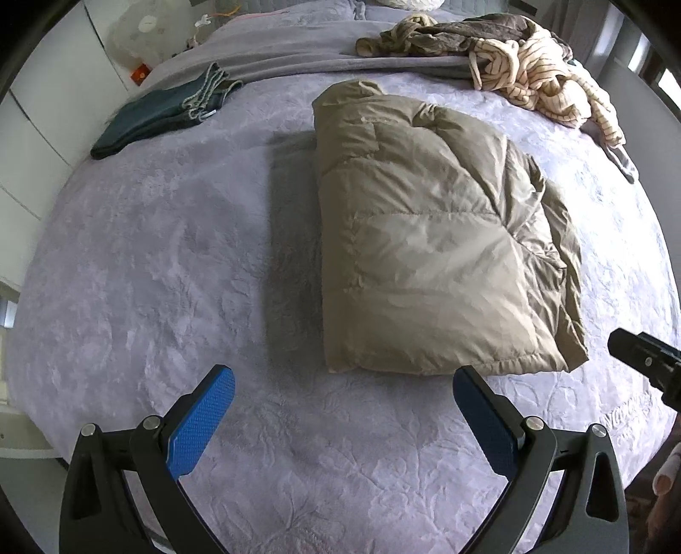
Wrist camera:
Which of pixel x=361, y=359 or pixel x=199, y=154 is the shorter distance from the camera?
pixel x=361, y=359
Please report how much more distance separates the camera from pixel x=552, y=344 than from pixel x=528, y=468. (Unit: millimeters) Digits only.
142
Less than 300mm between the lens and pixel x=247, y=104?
nope
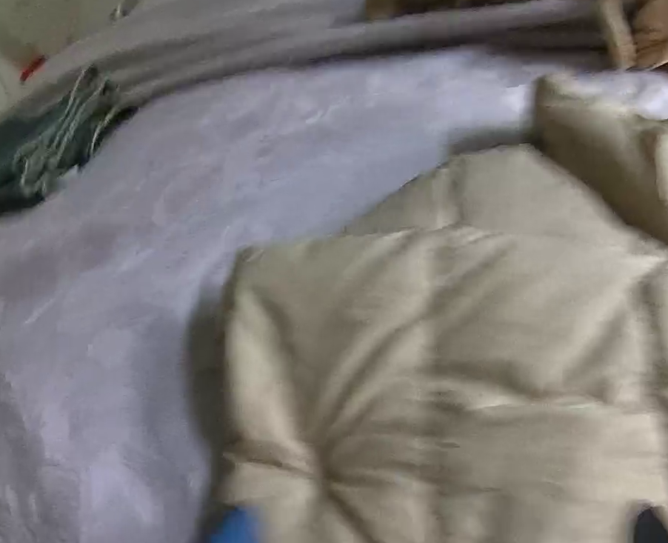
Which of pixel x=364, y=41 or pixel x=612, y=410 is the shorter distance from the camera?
pixel x=612, y=410
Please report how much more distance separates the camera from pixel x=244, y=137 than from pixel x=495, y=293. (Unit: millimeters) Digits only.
191
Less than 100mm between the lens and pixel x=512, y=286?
nope
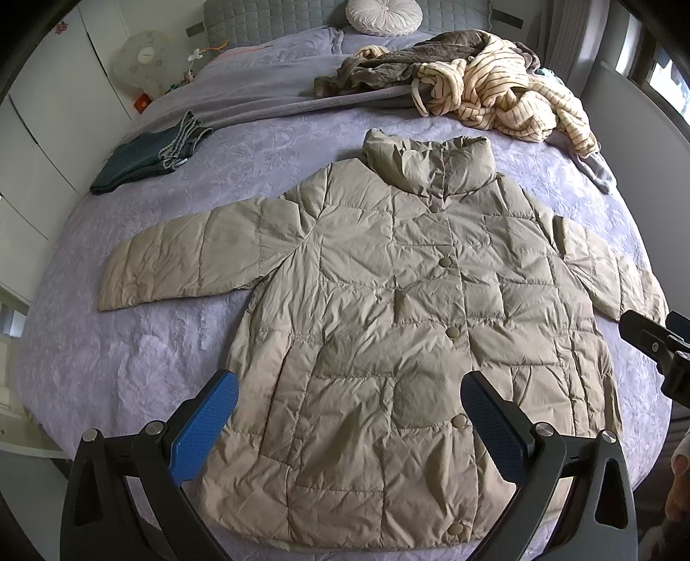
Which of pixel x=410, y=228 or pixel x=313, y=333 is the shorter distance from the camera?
pixel x=313, y=333
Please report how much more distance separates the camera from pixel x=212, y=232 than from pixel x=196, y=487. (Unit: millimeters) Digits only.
161
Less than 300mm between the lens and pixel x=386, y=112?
nope
